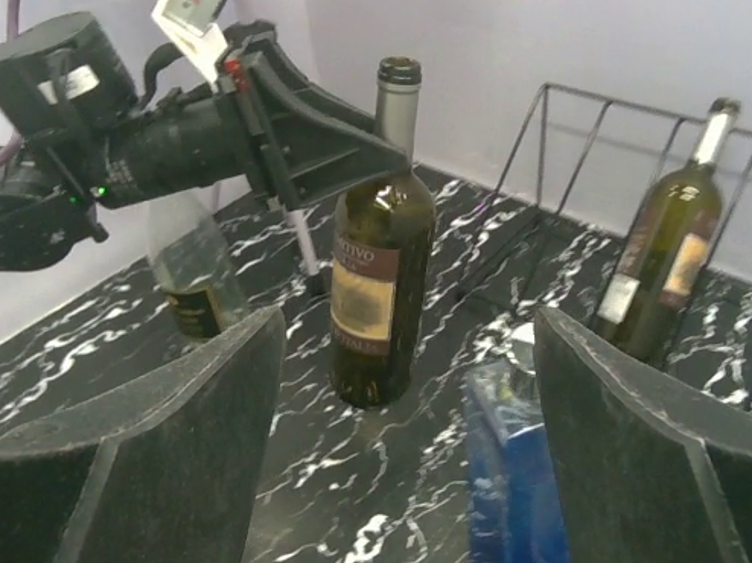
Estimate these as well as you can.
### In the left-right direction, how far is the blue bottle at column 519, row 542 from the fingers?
62 mm to the right

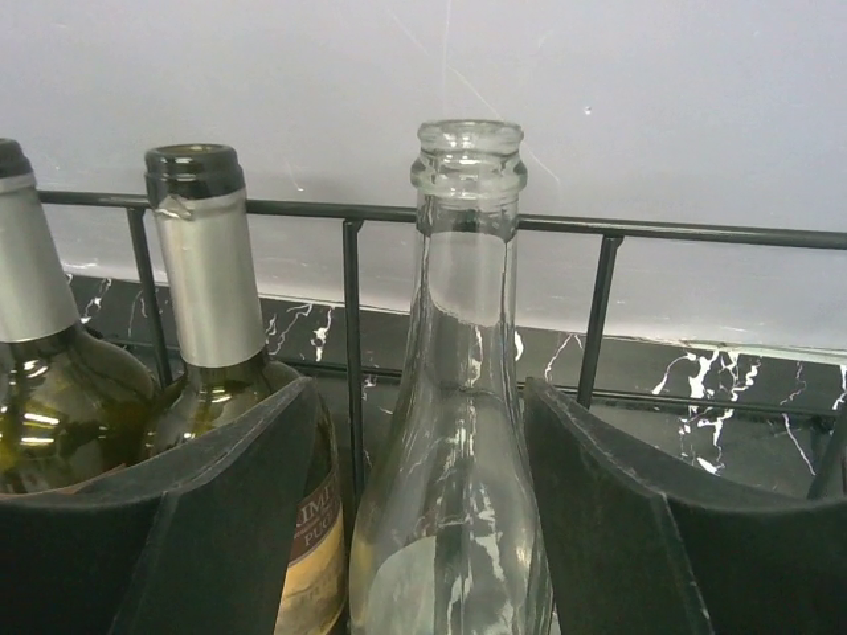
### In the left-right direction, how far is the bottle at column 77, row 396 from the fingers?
133 mm to the left

